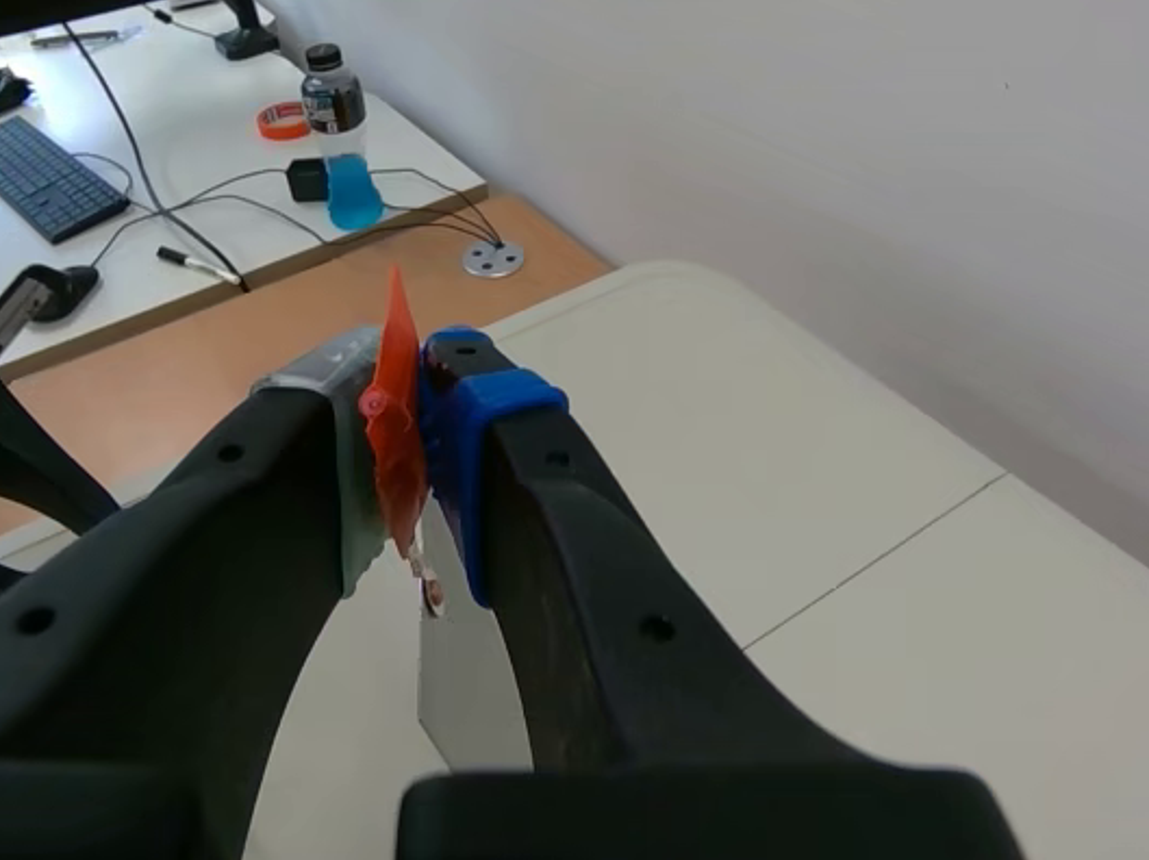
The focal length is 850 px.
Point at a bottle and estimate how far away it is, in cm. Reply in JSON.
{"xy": [331, 94], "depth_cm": 95.4}
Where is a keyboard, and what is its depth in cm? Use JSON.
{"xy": [51, 192], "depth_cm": 116.9}
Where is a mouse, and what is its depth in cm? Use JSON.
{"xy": [81, 279], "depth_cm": 99.8}
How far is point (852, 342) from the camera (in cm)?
71.6
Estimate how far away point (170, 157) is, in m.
1.243
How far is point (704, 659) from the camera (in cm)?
6.2
